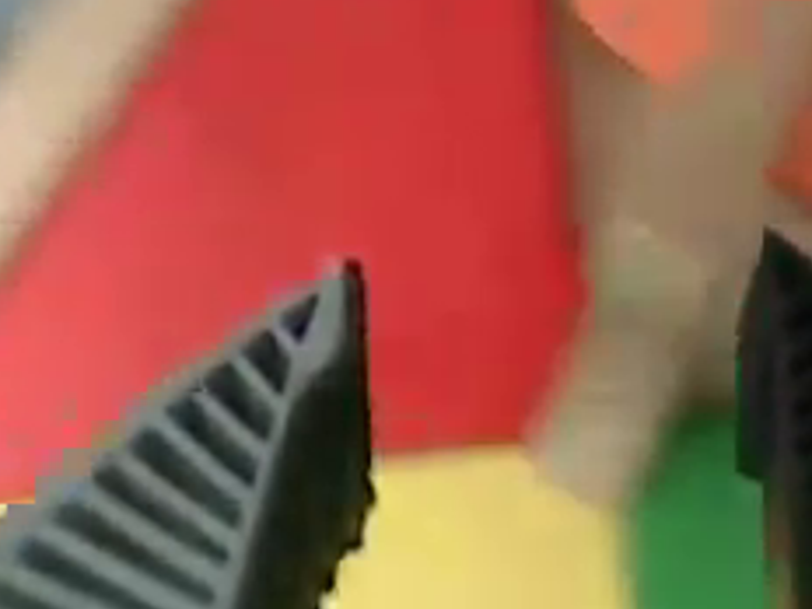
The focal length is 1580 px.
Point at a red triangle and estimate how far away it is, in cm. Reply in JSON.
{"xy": [355, 96], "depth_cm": 14.5}
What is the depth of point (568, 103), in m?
0.14
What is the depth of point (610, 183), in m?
0.14
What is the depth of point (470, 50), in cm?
14.4
